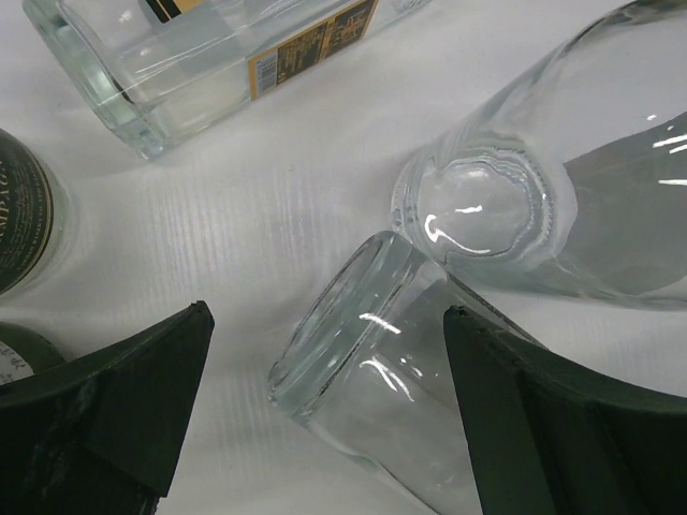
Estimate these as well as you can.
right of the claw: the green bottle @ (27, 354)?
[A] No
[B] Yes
[A] No
